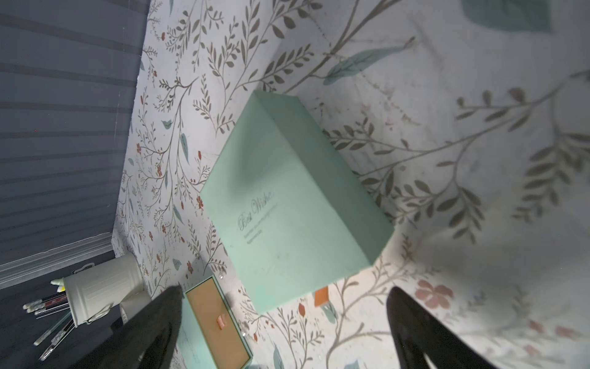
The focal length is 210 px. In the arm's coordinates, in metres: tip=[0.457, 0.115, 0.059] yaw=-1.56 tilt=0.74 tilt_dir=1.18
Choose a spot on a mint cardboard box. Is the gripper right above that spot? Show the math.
Mint cardboard box: at (304, 229)
Where the gripper would land: (304, 284)
Error right in the picture ≈ 0.000 m
Error up in the picture ≈ 0.028 m
Picture right, in the arm's axes = (cos(yaw), sin(yaw)) = (cos(-1.56), sin(-1.56)) = (0.011, -1.000)
Picture up, in the arm's axes = (-sin(yaw), cos(yaw)) = (1.000, 0.011)
Move = error right × picture right + error up × picture up = 0.000 × (0.011, -1.000) + 0.028 × (1.000, 0.011) = (0.028, 0.000) m
New position = tip + move = (0.457, 0.115) + (0.028, 0.000) = (0.485, 0.115) m
Distance to move = √(0.028² + 0.000²) = 0.028 m
Lined up (within 0.02 m)? 0.028 ≥ 0.02, so no
